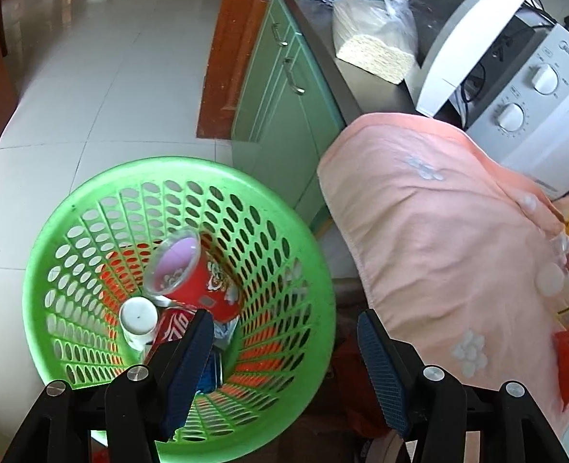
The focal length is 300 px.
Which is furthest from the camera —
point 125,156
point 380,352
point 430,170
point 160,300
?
point 125,156

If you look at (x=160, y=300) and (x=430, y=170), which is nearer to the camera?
(x=430, y=170)

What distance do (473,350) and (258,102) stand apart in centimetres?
78.1

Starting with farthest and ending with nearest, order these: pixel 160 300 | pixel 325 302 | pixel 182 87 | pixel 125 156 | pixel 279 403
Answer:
pixel 182 87, pixel 125 156, pixel 160 300, pixel 325 302, pixel 279 403

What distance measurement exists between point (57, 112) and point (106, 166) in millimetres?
530

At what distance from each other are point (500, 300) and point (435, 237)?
0.325 ft

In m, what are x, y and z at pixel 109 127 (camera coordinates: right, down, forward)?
(-0.783, -0.471, 1.104)

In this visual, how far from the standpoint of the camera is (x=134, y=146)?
1.094 meters

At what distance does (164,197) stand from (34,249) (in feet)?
0.483

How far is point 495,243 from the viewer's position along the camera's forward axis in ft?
0.864

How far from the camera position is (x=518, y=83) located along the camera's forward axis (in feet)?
0.823

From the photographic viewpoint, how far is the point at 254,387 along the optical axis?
275 mm

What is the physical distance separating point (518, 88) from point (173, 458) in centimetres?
51.0

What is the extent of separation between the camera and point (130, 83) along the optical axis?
1278 millimetres

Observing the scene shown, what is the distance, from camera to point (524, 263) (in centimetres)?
27.3

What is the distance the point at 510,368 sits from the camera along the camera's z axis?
192 mm

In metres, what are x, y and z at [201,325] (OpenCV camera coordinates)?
(-0.030, 0.034, 0.102)

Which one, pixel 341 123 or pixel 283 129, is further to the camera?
pixel 283 129

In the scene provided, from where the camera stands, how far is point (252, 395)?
0.257 metres

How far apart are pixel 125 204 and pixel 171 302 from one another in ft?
0.466

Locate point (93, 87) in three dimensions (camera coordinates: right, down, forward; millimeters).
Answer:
(-1011, -772, 1198)

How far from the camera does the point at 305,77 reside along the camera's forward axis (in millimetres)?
455
